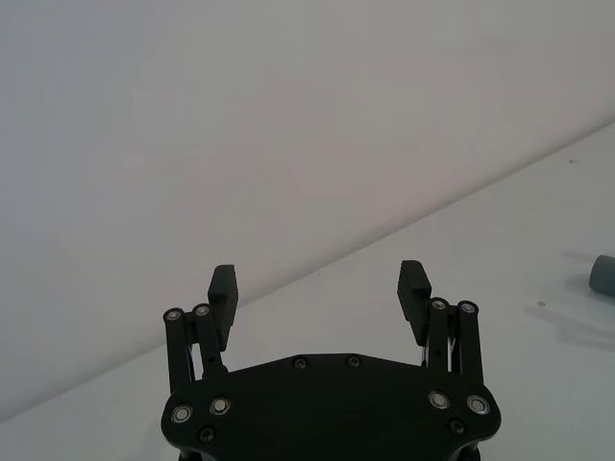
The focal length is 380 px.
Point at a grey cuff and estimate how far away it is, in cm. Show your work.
Position in the image: (604, 274)
Edge pixels: (601, 254), (601, 294)
Size in the image = 294 - 254 = 40 px
Physical size ≈ 3.2 cm
Distance from the camera = focal length × physical size / size in the image = 380 × 3.2 / 40 = 30.4 cm
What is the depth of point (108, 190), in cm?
28.9
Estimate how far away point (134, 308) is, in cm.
33.6
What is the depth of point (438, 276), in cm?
34.6
